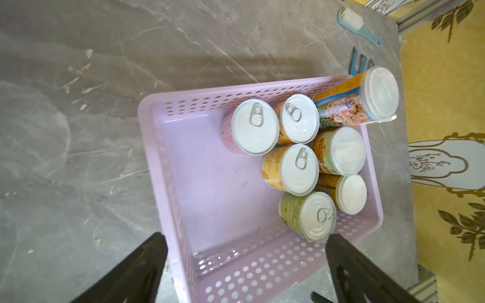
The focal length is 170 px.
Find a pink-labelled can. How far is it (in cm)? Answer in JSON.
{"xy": [250, 125], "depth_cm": 23.8}
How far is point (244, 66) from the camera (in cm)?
30.9
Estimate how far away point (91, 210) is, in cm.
21.3
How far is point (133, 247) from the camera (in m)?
0.228
